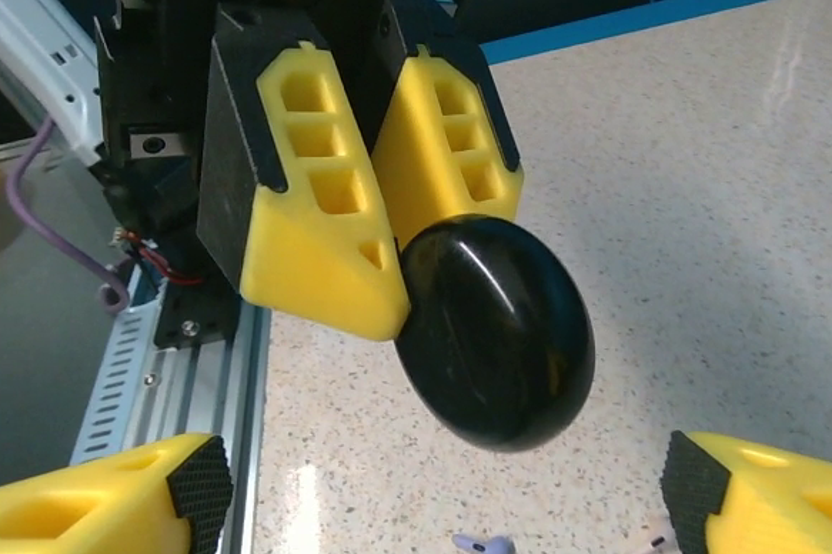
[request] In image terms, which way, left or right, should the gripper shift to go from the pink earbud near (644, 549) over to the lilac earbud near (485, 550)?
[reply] Left
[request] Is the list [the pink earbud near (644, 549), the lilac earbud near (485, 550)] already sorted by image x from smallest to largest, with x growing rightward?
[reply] No
